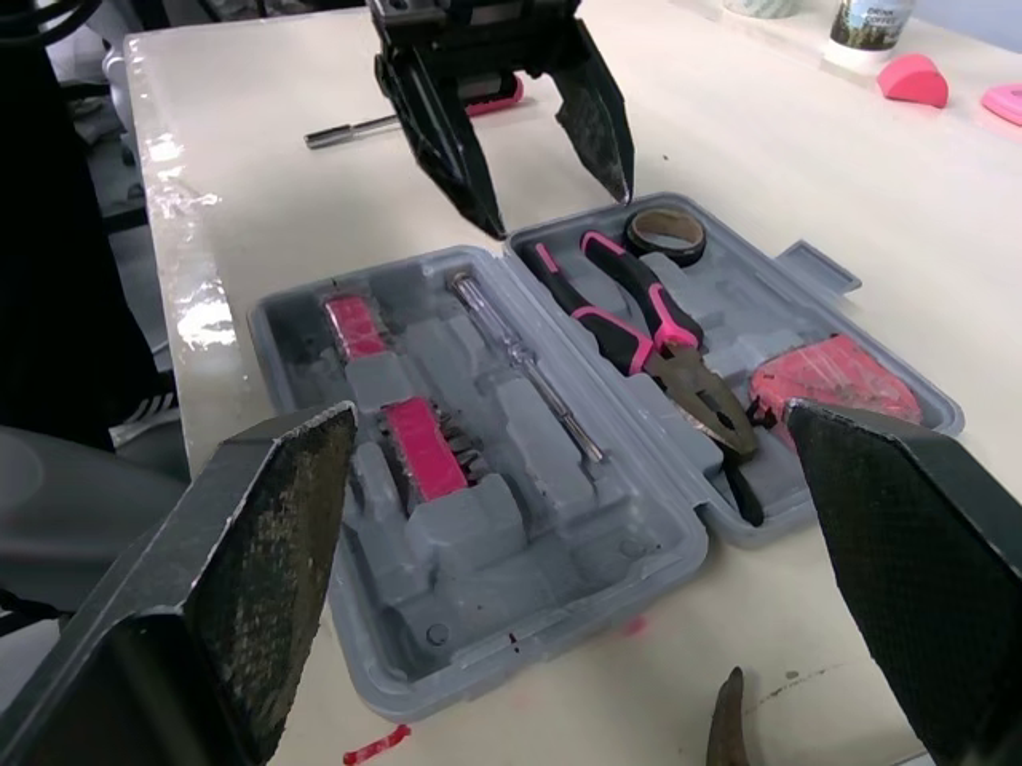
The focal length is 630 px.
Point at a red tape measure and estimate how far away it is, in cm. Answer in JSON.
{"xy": [837, 383], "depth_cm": 25.4}
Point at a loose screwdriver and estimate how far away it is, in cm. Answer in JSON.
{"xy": [369, 130], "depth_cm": 45.6}
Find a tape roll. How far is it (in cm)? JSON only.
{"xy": [673, 233], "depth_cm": 34.5}
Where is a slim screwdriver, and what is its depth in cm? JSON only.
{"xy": [527, 359], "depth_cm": 26.8}
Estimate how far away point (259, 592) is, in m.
0.065
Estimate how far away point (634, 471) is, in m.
0.226
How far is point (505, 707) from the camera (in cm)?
18.3
